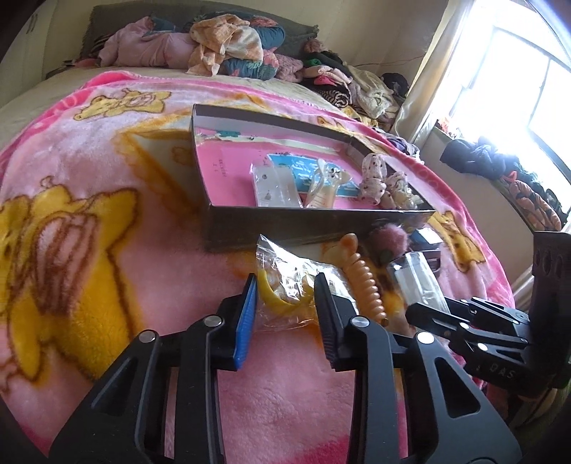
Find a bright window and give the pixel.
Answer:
(518, 89)

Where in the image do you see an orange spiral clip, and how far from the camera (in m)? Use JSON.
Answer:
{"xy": [364, 282], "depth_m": 0.152}

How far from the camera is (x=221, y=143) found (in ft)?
0.851

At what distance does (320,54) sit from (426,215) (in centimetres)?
183.0

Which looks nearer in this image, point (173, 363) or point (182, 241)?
point (173, 363)

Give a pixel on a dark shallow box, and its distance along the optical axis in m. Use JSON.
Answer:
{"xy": [300, 228], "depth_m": 0.157}

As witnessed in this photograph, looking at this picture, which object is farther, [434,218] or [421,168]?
[421,168]

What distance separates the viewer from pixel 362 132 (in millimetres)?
665

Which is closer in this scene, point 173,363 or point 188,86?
point 173,363

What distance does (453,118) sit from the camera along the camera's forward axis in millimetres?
1714

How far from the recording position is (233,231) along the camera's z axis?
13.3 cm

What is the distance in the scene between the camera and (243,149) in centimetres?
26.5

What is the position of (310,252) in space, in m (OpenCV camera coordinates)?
(0.020, 0.020, 0.174)

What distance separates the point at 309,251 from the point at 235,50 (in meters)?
1.158

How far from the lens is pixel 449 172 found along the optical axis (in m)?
1.370

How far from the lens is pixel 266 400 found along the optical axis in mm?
88

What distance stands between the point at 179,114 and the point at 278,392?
0.389 meters

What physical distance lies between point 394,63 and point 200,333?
2681 mm

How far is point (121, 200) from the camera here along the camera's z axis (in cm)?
14.2

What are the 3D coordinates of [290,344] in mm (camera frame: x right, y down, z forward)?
(3, 69, 116)
